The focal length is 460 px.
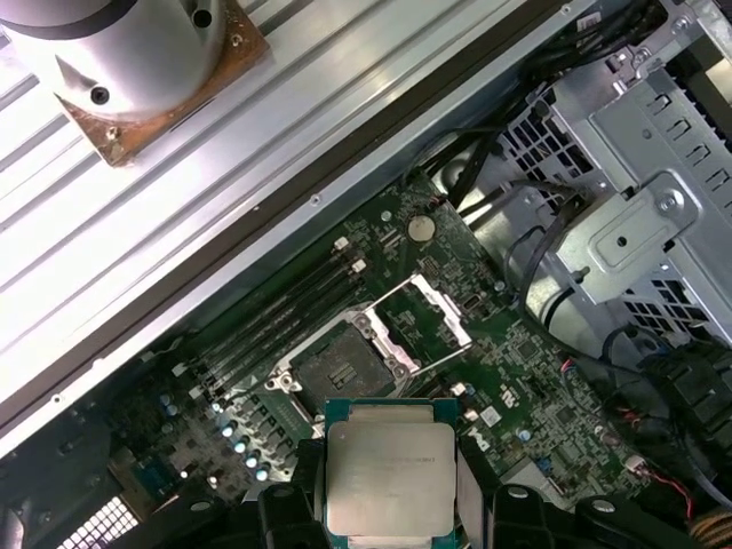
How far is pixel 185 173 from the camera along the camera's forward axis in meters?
0.364

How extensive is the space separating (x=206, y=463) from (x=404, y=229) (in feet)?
0.756

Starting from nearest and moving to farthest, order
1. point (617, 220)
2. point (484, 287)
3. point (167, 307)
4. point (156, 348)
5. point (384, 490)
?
point (384, 490)
point (167, 307)
point (617, 220)
point (156, 348)
point (484, 287)

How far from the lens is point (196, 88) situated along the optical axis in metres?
0.346

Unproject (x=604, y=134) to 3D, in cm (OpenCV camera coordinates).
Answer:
(14.2, -8.5, 26.5)

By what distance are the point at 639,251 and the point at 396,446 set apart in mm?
204

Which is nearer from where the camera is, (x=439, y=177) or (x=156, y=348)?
(x=156, y=348)

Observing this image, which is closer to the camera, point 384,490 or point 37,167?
point 384,490

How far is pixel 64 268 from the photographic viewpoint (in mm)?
361

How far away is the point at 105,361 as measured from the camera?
19.0cm

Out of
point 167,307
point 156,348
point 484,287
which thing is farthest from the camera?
point 484,287

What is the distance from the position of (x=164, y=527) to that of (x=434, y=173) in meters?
0.315

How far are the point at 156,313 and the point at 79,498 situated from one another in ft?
0.496

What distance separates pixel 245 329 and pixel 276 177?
0.124 m

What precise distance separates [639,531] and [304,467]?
0.279 ft

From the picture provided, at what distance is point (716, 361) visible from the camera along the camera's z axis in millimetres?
271

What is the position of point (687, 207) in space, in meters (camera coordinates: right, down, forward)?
(0.192, -0.042, 0.265)

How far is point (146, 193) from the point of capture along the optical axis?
363 mm

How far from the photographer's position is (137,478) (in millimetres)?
323

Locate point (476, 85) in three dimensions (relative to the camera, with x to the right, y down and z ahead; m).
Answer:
(0.049, -0.084, 0.195)

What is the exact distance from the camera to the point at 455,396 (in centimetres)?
33.0

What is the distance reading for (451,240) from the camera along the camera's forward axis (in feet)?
1.134

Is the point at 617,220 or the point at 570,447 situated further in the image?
the point at 570,447
